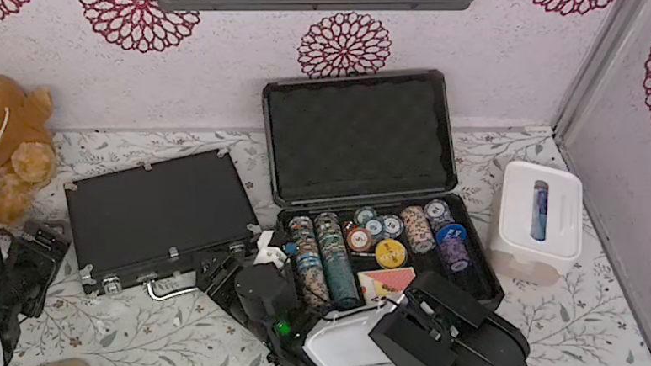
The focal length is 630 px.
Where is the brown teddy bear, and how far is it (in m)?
(12, 138), 1.112 m
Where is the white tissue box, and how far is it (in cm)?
(540, 213), 104.8 cm
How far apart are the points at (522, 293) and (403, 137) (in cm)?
31.9
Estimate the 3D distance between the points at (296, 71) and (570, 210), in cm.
52.4
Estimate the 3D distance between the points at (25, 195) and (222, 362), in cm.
43.7
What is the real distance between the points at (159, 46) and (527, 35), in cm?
66.1
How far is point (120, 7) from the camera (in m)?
1.07
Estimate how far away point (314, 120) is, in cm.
109.1
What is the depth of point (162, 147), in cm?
122.1
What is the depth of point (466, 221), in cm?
105.3
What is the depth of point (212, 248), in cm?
99.7
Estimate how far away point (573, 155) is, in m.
1.27
